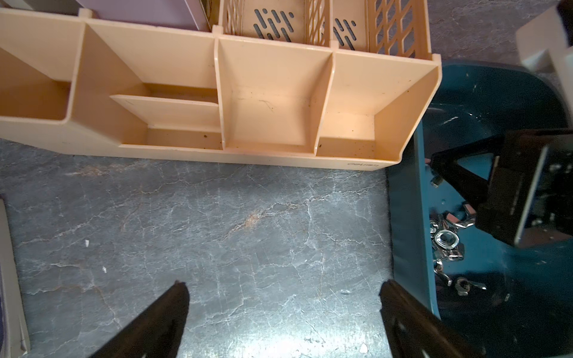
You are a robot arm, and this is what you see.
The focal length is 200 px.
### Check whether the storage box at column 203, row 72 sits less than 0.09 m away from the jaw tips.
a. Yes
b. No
b

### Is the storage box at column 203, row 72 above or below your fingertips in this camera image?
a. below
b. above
b

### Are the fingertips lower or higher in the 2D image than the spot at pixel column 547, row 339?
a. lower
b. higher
b

